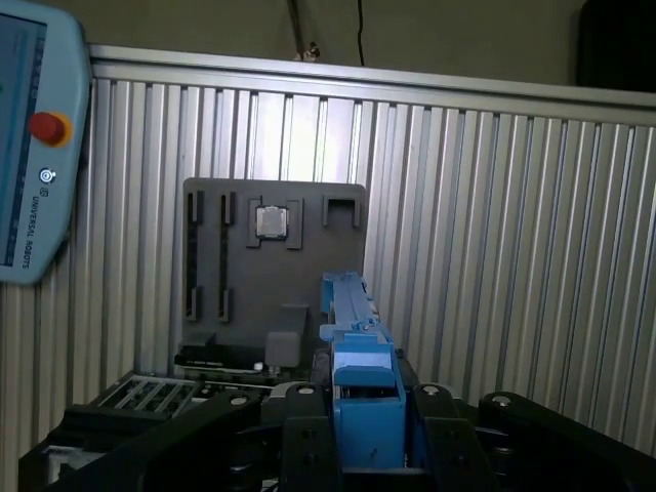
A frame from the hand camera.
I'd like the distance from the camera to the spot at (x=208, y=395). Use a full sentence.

Measured from the camera, the spot at (x=208, y=395) is 0.440 metres away.

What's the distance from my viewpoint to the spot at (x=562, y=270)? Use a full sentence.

The camera sees the spot at (x=562, y=270) at a depth of 0.480 metres.

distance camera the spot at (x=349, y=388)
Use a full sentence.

Along the camera's viewing axis, the spot at (x=349, y=388) is 0.132 metres out.

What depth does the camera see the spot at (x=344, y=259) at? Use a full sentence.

The z-distance from the camera to the spot at (x=344, y=259) is 0.466 metres.

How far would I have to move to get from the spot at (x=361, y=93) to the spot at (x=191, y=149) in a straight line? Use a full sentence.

The real-world distance between the spot at (x=361, y=93) and the spot at (x=191, y=149) is approximately 0.203 metres.

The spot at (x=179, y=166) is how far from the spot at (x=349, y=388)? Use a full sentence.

The actual distance between the spot at (x=349, y=388) and the spot at (x=179, y=166) is close to 0.399 metres.

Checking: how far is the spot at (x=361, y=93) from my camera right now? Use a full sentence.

The spot at (x=361, y=93) lies at roughly 0.456 metres from the camera.

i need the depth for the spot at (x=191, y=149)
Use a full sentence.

The photo places the spot at (x=191, y=149) at a depth of 0.460 metres.

